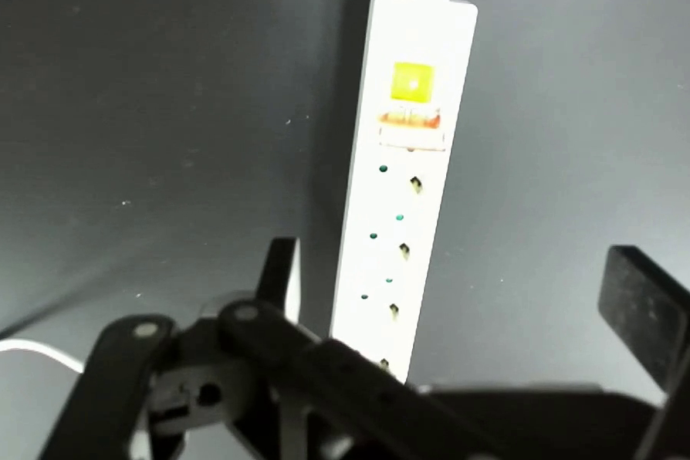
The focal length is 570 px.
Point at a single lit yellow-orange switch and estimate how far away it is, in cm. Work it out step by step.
Position in the image: (412, 82)
Opposite edges: (393, 80), (433, 85)
Size in the image = √((433 − 393)² + (85 − 80)²) = 40 px
Actual size ≈ 2.0 cm
Distance = focal length × actual size ÷ size in the image = 570 × 2.0 ÷ 40 = 28.5 cm
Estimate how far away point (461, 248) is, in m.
0.359
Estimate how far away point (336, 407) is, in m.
0.084
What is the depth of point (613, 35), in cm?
30.9
